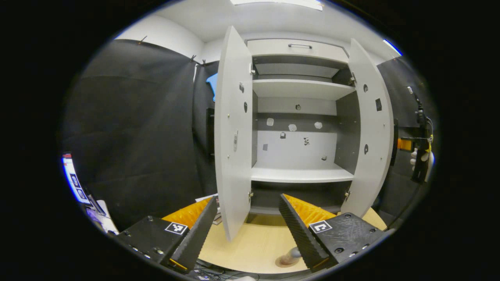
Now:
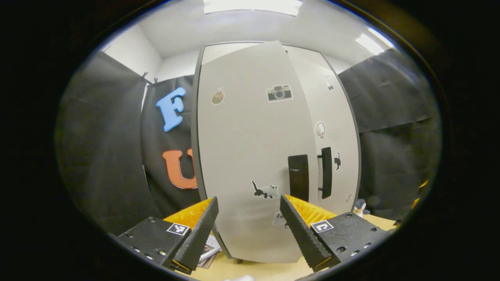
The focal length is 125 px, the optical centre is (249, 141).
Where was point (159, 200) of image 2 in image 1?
[199, 160]
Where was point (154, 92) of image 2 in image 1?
[203, 71]
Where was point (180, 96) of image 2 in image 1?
hidden
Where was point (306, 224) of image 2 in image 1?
on the gripper
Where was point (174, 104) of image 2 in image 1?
hidden
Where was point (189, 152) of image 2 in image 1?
hidden
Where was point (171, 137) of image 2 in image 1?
hidden
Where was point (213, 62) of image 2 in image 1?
[255, 53]
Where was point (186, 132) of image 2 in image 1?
hidden
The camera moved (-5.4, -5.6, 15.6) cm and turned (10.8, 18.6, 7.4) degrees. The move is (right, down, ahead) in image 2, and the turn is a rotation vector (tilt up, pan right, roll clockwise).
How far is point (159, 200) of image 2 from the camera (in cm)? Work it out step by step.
Same point in image 1: (199, 160)
Lens distortion: too large to triangulate
Depth by eye ≈ 63.5 cm
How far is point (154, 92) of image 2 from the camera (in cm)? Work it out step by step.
Same point in image 1: (203, 71)
Lens distortion: too large to triangulate
Depth by eye ≈ 70.9 cm
